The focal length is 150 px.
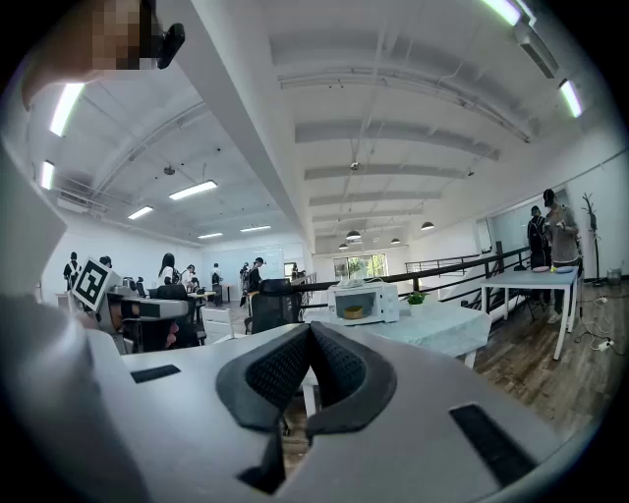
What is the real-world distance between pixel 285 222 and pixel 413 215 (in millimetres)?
5663

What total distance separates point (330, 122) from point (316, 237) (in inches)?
179.96

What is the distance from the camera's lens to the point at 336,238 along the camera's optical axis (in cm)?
634.1

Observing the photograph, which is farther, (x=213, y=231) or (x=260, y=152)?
(x=213, y=231)

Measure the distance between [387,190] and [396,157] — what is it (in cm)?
176.8

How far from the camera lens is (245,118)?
29.35 inches

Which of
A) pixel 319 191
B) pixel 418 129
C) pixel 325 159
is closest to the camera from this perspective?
pixel 418 129

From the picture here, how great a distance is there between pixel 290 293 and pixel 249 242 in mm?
5203

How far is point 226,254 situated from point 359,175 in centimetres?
579.8

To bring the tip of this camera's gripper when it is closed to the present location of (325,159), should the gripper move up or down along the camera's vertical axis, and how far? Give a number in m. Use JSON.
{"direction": "up", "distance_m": 2.278}

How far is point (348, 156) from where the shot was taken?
129.31 inches

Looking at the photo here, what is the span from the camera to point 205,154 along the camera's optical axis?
242.0 centimetres

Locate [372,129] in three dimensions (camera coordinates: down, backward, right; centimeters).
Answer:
(-232.8, -230.8, 116.2)

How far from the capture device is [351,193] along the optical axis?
5.124 metres

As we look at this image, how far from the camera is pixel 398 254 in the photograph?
19.670 ft

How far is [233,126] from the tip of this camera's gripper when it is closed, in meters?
1.248

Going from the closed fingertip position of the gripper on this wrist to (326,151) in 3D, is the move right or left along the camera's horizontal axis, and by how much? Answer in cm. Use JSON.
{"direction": "right", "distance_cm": 32.5}

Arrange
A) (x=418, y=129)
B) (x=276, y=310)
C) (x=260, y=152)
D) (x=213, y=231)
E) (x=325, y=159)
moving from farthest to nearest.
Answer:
(x=213, y=231), (x=325, y=159), (x=418, y=129), (x=276, y=310), (x=260, y=152)

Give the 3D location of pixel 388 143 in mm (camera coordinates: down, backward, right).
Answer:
(-2428, -2792, 1744)

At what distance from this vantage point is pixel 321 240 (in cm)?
637.8

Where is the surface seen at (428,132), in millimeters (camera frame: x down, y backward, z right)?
(-2502, -2191, 2477)

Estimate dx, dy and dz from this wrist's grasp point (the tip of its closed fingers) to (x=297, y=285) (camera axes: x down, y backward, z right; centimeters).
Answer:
(30.8, -133.5, -14.9)

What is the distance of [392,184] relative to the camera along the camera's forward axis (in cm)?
454.5

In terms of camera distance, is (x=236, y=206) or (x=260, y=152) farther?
(x=236, y=206)

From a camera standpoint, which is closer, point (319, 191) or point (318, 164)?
point (318, 164)

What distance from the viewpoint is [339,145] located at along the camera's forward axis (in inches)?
114.19

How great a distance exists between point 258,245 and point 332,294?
5.518m
